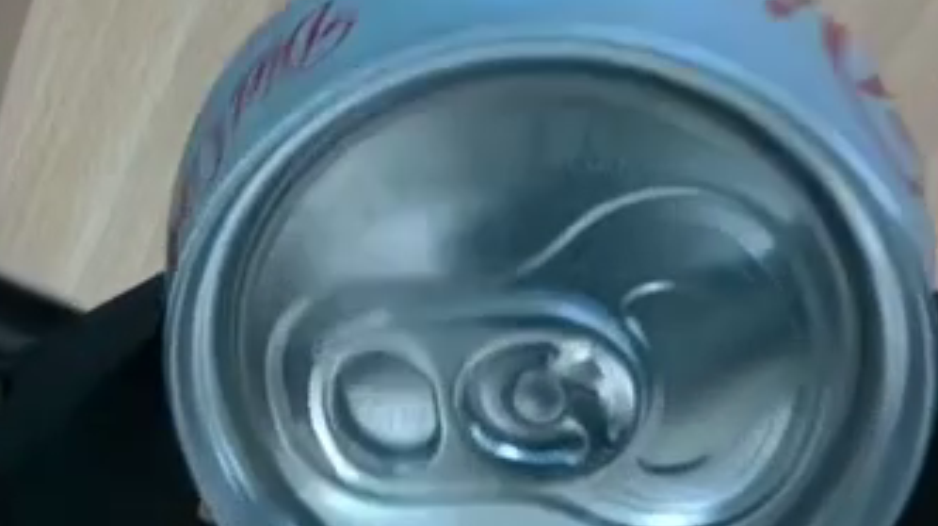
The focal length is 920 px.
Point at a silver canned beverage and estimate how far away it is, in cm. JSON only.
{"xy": [555, 320], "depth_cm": 6.9}
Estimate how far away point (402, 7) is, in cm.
7.4
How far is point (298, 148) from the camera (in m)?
0.07
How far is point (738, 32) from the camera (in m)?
0.07
